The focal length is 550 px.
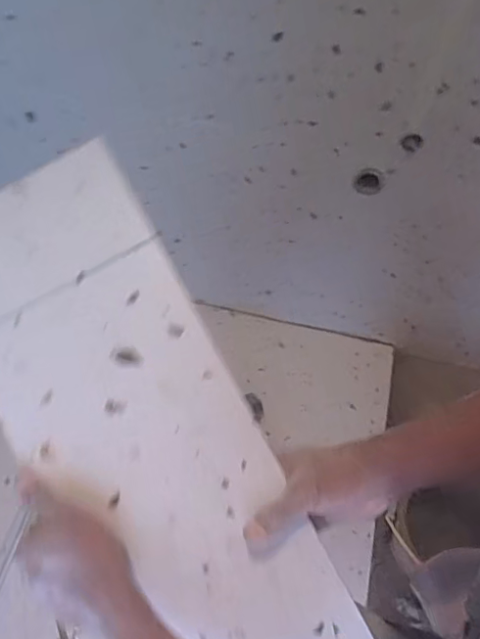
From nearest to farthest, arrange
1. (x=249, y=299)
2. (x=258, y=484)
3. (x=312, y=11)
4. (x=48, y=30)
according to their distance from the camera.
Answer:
(x=258, y=484)
(x=312, y=11)
(x=48, y=30)
(x=249, y=299)

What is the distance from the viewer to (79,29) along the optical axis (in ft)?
3.429

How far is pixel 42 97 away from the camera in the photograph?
45.20 inches

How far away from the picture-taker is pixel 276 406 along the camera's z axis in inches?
56.62

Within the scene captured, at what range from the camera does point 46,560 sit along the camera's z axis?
15.61 inches

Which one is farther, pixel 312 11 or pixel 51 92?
pixel 51 92

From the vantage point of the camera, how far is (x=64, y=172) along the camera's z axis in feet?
1.619

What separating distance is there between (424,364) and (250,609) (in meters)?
1.213

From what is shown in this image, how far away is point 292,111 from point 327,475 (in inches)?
31.66

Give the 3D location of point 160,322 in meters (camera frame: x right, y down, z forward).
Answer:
(-0.068, 0.004, 0.472)

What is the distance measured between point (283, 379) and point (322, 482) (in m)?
1.090

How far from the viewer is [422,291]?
54.03 inches

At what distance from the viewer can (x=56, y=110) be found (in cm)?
117.2

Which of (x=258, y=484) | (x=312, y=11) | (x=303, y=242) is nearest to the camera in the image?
(x=258, y=484)

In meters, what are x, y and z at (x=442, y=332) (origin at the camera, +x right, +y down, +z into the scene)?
(0.527, 0.039, 1.475)

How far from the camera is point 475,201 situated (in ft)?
3.720

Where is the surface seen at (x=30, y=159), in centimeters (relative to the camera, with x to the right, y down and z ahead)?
(-46.7, -35.3, 125.0)

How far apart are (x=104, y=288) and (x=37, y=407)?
11.7 centimetres

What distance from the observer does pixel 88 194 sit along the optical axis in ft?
1.625

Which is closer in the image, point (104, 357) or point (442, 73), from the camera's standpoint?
point (104, 357)

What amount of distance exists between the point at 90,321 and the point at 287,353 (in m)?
1.103

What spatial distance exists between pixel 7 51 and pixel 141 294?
0.835 meters
